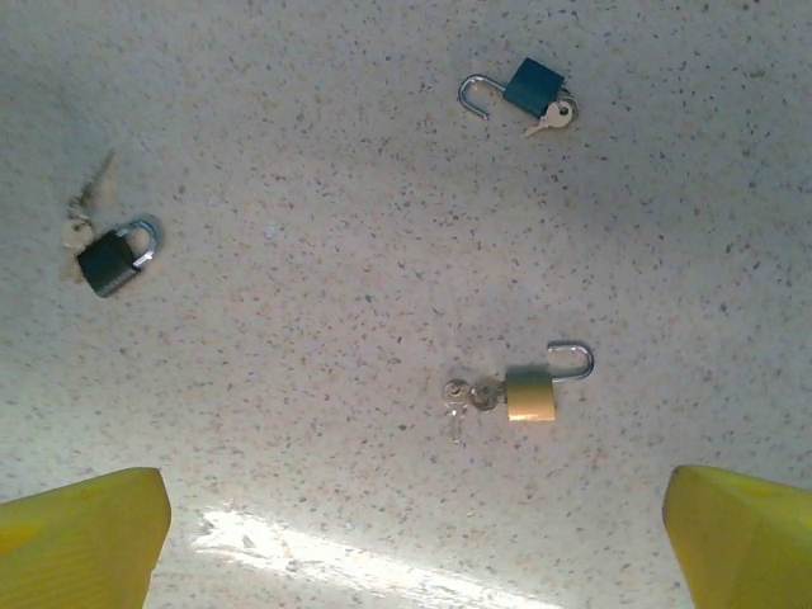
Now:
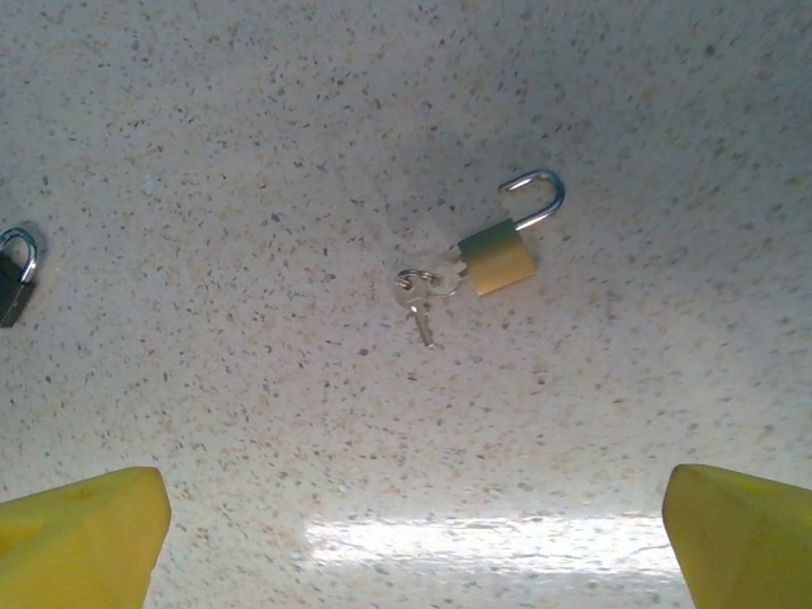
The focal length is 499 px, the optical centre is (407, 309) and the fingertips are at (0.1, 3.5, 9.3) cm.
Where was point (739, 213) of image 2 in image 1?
[705, 427]
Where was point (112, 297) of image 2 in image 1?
[206, 306]
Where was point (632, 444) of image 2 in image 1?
[579, 564]
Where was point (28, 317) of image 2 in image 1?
[123, 294]
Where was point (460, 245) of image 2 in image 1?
[505, 376]
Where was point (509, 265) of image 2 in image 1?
[537, 405]
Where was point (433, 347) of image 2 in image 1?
[458, 442]
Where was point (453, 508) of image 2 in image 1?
[431, 569]
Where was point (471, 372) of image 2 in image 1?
[480, 471]
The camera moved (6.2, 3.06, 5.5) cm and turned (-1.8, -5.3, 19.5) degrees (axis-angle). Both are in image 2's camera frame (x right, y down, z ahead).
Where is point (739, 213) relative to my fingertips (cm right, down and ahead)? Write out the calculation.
Match in image 1: (705, 427)
Lens distortion: small
Without the rotation = (705, 427) rotated by (1.8, 5.3, -19.5) degrees = (791, 297)
Disparity in y = 297 − 213 = 84 px
Pixels from centre = 297 − 309 = -12 px
Depth = (focal length × move down − pixels from centre × move ahead) / disparity = (499 × 3.06 − (-12) × 5.5) / 84 = (1526.94 − (-66)) / 84 = 1592.94 / 84 = 19.0 cm
Right of the camera ≈ 12.8 cm
Down from the camera ≈ -3.7 cm
Offset = (right, down, depth) − fingertips = (12.8, -3.7, 19.0) − (0.1, 3.5, 9.3) = (12.7, -7.2, 9.7) cm
Between the fingers? no
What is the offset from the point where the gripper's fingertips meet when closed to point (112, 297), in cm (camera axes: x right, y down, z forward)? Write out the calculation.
Match in image 1: (206, 306)
Lens distortion: small
Without the rotation = (206, 306) rotated by (1.8, 5.3, -19.5) degrees = (265, 348)
Disparity in x = 265 − 112 = 153 px
Pixels from centre = 265 − 407 = -142 px
Depth = (focal length × move right − pixels from centre × move ahead) / disparity = (499 × 6.2 − (-142) × 5.5) / 153 = (3093.8 − (-781)) / 153 = 3874.8 / 153 = 25.3 cm
Right of the camera ≈ -15.2 cm
Down from the camera ≈ -0.6 cm
Offset = (right, down, depth) − fingertips = (-15.2, -0.6, 25.3) − (0.1, 3.5, 9.3) = (-15.3, -4.1, 16.0) cm
Between the fingers? no
